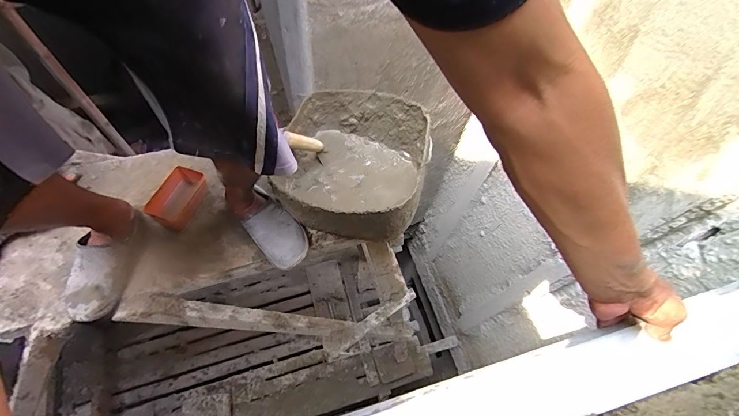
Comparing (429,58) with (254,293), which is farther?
(254,293)

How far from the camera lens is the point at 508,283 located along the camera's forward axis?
5.221 feet

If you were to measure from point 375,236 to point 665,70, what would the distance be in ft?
2.501

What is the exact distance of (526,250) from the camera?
1414 mm

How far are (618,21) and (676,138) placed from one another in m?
0.308

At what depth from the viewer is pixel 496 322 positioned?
5.853 ft

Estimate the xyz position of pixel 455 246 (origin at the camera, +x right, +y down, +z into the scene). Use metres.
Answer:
(0.495, 0.221, 2.036)

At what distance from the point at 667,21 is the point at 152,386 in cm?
248.9

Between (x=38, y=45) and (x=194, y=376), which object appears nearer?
(x=38, y=45)

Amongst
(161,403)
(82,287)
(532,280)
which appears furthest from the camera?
(161,403)

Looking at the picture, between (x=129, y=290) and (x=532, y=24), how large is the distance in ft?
2.786

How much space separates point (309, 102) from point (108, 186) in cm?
54.7

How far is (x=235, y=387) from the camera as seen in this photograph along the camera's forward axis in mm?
1870

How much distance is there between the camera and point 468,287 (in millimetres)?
1988

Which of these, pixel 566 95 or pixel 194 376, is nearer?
pixel 566 95

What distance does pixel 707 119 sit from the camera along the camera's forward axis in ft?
2.454

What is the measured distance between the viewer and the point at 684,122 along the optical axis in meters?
0.788

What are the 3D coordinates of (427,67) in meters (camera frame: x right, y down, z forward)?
(0.200, -0.484, 1.216)

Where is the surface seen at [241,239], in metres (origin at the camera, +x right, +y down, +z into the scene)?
(-0.300, 0.073, 0.824)

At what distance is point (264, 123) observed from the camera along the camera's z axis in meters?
0.454

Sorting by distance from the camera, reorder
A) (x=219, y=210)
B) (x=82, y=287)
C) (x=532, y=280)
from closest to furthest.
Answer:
(x=82, y=287) → (x=219, y=210) → (x=532, y=280)

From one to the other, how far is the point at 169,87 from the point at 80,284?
513mm

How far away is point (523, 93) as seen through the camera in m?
0.253
